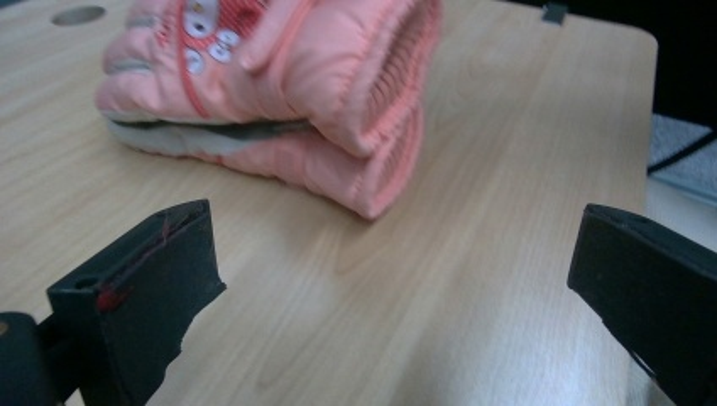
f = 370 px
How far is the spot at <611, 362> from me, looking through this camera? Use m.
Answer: 0.150 meters.
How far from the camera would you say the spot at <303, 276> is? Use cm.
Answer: Roughly 17.6 centimeters from the viewpoint.
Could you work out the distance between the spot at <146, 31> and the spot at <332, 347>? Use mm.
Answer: That's roughly 186 millimeters.
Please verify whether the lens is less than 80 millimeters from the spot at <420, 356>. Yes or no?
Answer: No
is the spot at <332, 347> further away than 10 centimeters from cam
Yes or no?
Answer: Yes
